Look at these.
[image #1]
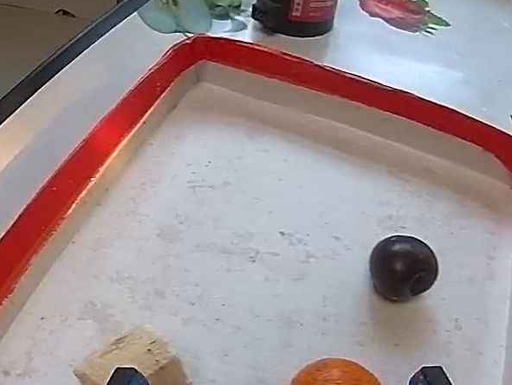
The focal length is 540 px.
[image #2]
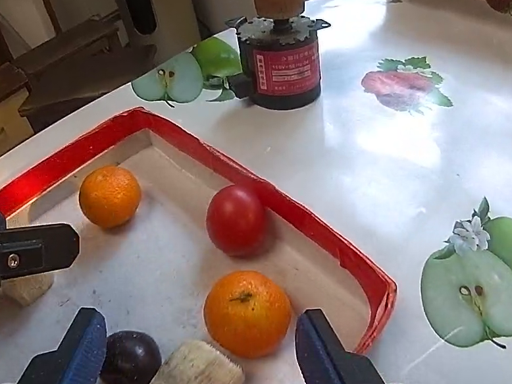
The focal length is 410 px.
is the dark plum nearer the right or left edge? left
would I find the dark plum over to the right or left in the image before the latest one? right
